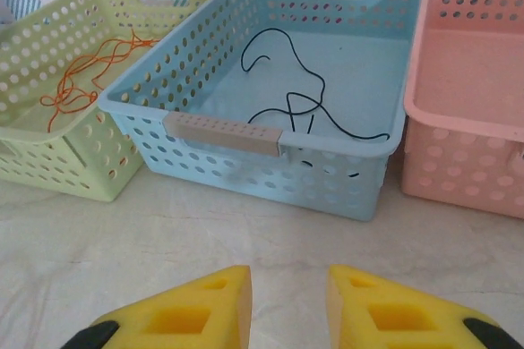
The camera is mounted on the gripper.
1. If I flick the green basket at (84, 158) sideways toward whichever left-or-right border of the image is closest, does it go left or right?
left
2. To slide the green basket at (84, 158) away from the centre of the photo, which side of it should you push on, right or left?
right
